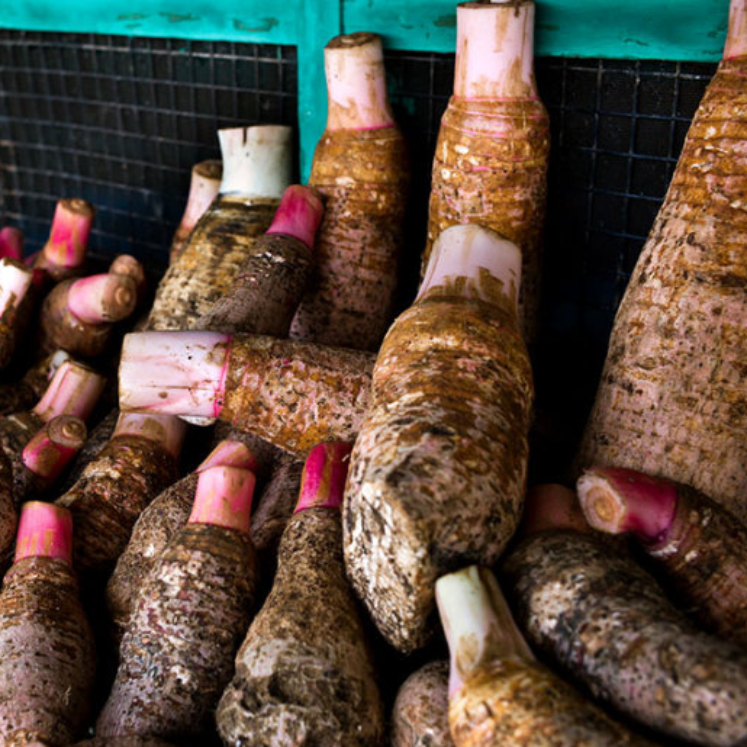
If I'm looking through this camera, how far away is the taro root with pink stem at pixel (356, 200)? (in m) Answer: 1.17 meters
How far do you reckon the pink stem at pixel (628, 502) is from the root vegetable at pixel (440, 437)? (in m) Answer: 0.11 meters
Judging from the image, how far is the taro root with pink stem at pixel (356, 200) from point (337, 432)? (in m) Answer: 0.23 meters
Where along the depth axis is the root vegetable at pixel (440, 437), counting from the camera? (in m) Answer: 0.86 meters
